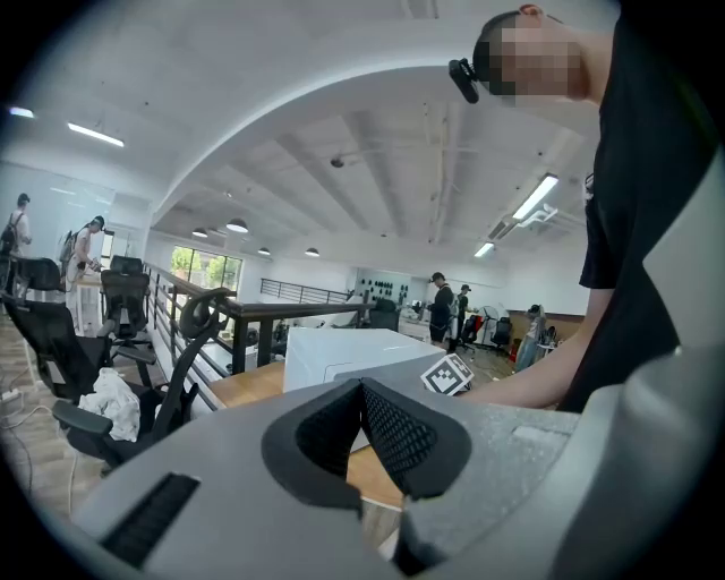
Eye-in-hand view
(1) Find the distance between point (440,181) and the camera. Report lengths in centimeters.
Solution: 260.6 cm
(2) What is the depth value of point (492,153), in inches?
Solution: 71.8 in
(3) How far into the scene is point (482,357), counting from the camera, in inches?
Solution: 150.5 in
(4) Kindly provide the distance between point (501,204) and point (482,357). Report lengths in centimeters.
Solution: 376.6 cm
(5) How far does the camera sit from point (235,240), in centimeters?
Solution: 534.4 cm
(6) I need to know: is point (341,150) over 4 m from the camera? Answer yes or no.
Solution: no
